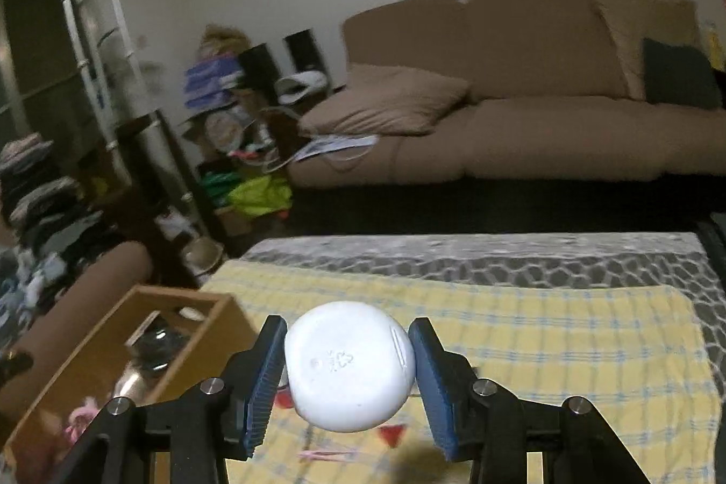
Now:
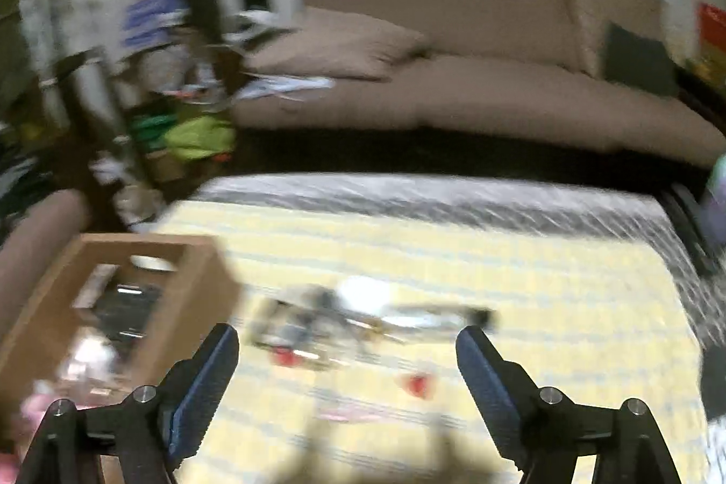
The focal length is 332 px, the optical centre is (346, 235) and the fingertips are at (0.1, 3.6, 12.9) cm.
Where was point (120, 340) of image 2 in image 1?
[153, 375]
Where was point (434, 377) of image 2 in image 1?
[404, 427]
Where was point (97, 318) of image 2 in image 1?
[141, 355]
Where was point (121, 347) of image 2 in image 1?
[152, 378]
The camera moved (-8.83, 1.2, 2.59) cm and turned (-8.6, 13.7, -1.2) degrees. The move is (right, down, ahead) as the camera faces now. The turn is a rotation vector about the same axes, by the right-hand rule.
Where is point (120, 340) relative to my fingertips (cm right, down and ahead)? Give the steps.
Match in image 1: (153, 375)
Lens distortion: too large to triangulate
Depth by eye: about 21.6 cm
Right of the camera: about -18.6 cm
Down from the camera: about 8.6 cm
Offset = (right, down, depth) - fingertips = (-18.6, 8.6, 21.6) - (0.1, 3.6, 12.9) = (-18.7, 5.0, 8.7) cm
If I closed now, would that point be between the fingertips? no
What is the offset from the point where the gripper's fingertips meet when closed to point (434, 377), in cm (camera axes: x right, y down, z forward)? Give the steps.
Match in image 1: (404, 427)
Lens distortion: significant, but it mostly cancels in the depth
Without the rotation = (404, 427) rotated by (8.6, -13.7, 1.2) degrees = (319, 364)
Disparity in x = 319 - 434 = -115 px
Pixels from centre = 319 - 346 = -27 px
Depth = (focal length * move right - pixels from centre * move ahead) / disparity = (332 * (-8.83) - (-27) * 2.59) / (-115) = (-2931.56 - (-69.93)) / (-115) = -2861.63 / (-115) = 24.9 cm
Right of the camera: about 7.2 cm
Down from the camera: about 11.7 cm
Offset = (right, down, depth) - fingertips = (7.2, 11.7, 24.9) - (0.1, 3.6, 12.9) = (7.1, 8.1, 12.0) cm
If I closed now, would that point be between the fingertips? no
